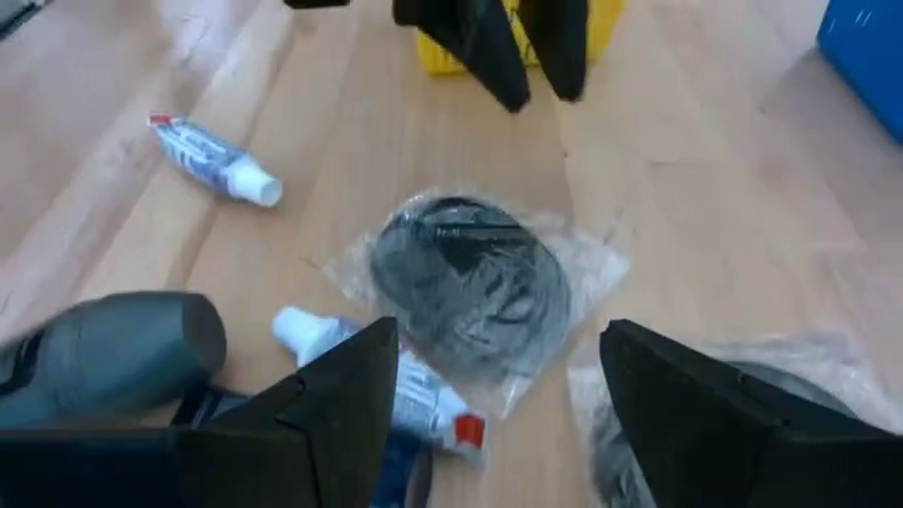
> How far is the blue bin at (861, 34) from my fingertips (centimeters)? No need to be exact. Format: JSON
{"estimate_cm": 34}
